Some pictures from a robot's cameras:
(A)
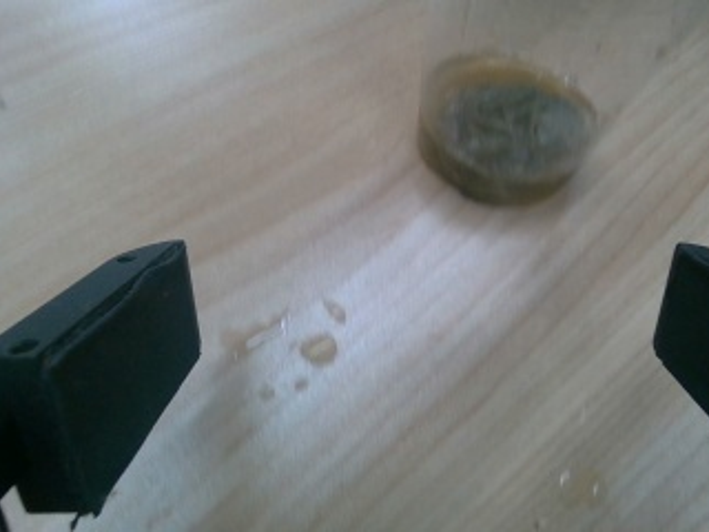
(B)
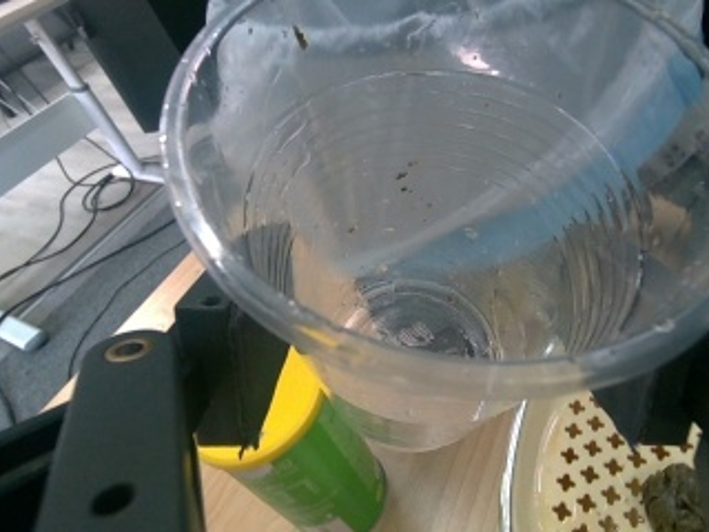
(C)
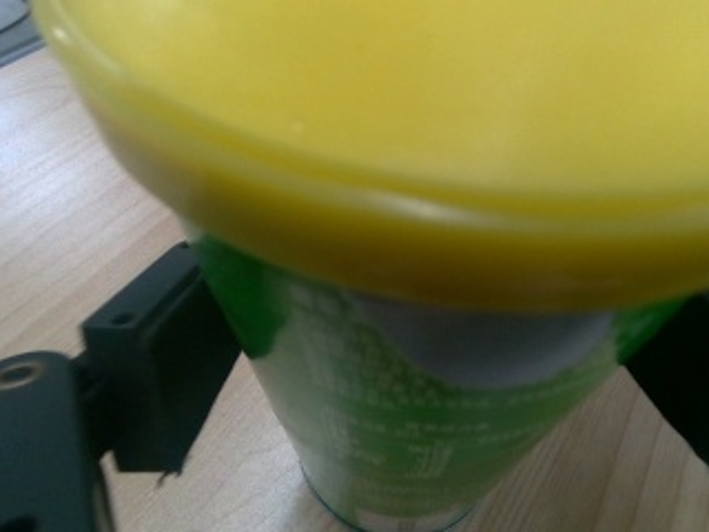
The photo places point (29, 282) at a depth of 8.1 inches.
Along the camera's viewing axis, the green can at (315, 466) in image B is 9.3 inches out.
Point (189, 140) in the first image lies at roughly 5.8 inches from the camera.
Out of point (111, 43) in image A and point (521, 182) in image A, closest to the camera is point (521, 182) in image A.
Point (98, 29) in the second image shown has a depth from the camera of 70.4 inches.
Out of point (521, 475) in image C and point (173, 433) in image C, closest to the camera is point (173, 433) in image C.
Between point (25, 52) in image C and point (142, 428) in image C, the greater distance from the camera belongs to point (25, 52) in image C.
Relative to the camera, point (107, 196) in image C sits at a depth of 9.1 inches.
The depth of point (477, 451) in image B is 13.0 inches.
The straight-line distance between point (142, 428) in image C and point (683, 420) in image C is 3.5 inches.
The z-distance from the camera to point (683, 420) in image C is 3.1 inches.
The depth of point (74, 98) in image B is 72.3 inches.
